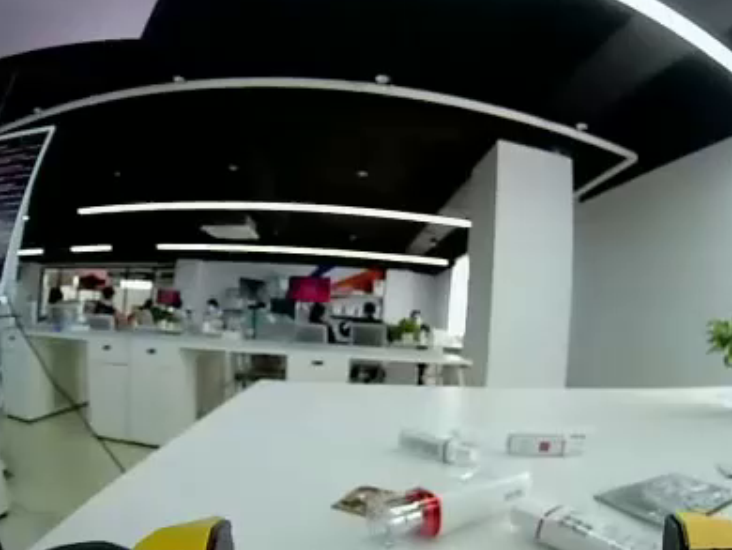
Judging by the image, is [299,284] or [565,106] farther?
[299,284]

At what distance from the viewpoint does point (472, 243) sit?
11.613ft

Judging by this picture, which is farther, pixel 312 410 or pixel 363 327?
pixel 363 327

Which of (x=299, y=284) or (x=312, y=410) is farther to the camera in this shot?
(x=299, y=284)

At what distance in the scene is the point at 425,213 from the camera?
5.041 m

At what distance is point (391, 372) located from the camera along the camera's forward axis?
466.8cm

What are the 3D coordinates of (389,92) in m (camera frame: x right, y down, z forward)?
(0.119, -1.336, 2.700)

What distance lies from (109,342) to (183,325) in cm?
226.7

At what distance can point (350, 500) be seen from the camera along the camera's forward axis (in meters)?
0.358

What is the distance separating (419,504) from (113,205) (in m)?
6.039

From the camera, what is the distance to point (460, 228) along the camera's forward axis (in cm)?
512.7

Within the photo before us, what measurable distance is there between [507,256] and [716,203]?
171.7 centimetres

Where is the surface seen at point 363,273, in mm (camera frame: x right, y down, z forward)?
(-39, -26, 5448)

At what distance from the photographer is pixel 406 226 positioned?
5.355 m

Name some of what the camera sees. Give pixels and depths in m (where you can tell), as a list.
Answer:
- red collar (436, 513): 0.278 m
- small white box (545, 445): 0.492 m
- small white tube (438, 447): 0.497 m
- dark foil sachet (667, 496): 0.290 m
- small flat packet (365, 502)

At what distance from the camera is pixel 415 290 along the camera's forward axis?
5378mm

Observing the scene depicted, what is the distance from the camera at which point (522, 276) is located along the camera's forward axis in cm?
293.9

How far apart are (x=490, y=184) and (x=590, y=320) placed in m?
1.800
